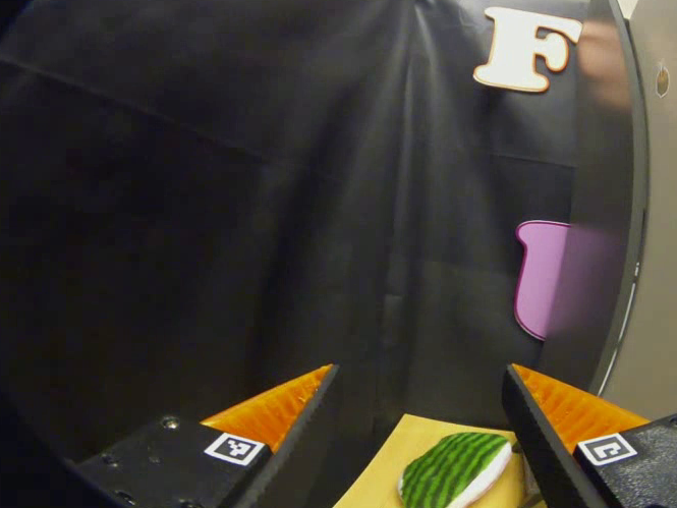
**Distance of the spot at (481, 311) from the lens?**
approximately 62.5 centimetres

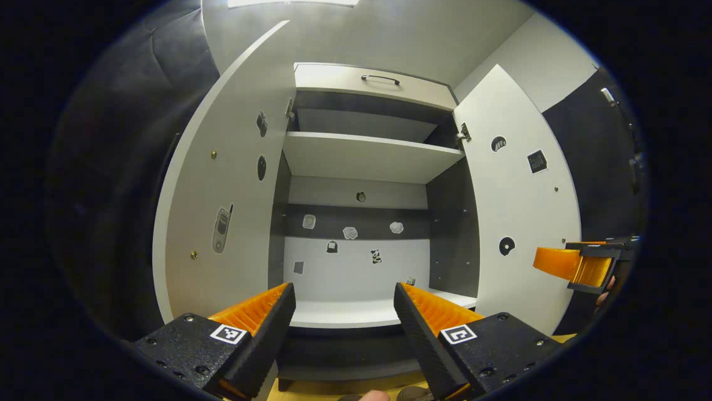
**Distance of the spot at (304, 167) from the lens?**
approximately 59.3 centimetres

